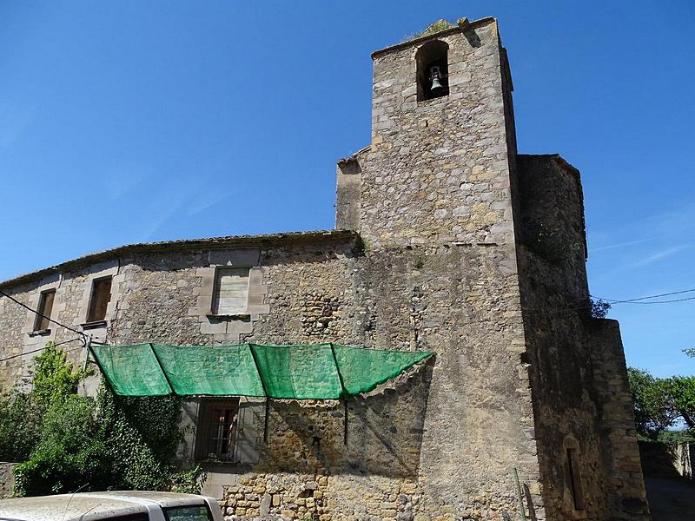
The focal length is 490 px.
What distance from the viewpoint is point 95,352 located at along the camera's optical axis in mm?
9852

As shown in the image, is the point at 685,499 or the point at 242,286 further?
the point at 685,499

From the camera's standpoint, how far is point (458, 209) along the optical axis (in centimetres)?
1010

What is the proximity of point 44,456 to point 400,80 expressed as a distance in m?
11.1

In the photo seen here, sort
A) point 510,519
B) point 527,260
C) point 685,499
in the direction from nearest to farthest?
1. point 510,519
2. point 527,260
3. point 685,499

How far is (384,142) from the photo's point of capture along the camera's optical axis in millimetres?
11375

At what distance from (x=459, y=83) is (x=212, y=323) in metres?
7.69

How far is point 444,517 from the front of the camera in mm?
8242

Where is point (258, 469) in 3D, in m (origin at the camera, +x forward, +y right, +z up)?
(9.44, -1.71, -4.00)

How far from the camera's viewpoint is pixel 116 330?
37.4 feet

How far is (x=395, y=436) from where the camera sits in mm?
8891

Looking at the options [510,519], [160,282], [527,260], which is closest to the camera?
[510,519]

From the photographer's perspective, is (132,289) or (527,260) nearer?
(527,260)

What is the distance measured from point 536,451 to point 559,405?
1.45m

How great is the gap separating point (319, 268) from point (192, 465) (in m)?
4.67

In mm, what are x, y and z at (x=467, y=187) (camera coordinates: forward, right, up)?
(10203, 2491, 1520)

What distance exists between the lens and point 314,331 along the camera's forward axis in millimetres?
10141

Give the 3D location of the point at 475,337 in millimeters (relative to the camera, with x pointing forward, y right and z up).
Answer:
(8992, 2338, -1403)

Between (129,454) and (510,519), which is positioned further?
(129,454)

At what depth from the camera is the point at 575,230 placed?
38.2 ft

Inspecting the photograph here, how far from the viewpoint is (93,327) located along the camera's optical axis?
1187 cm

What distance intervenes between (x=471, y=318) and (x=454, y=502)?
3.15 m

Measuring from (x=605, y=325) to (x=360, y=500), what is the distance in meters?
6.49
